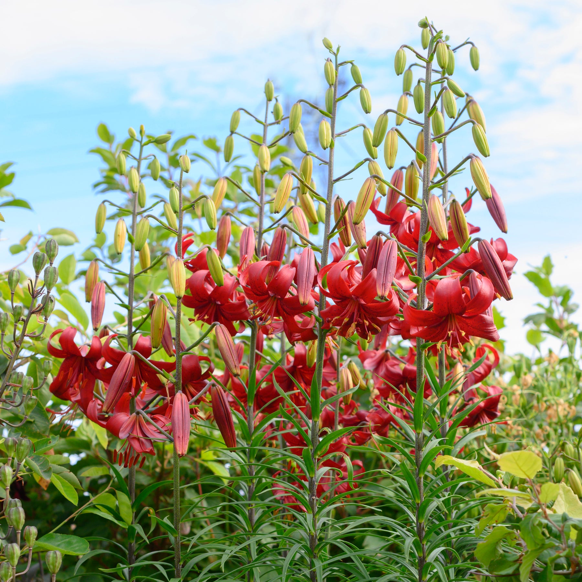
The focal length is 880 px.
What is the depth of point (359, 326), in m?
0.99
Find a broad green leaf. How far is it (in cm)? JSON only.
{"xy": [465, 468], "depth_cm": 85.9}
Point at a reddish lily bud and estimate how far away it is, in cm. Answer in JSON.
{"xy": [119, 382], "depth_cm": 100.4}
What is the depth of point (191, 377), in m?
1.08
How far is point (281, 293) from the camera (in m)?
1.01
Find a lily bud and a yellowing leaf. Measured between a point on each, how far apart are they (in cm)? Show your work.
Lily bud: pixel (180, 423), depth ≈ 97.4 cm
Yellowing leaf: pixel (520, 463), depth ≈ 80.9 cm
Offset in the image plane ≈ 33.4 cm
Depth offset = 97.4 - 80.9 = 16.5 cm
Distance = √(offset in the image plane² + depth offset²) = √(33.4² + 16.5²) = 37.3 cm
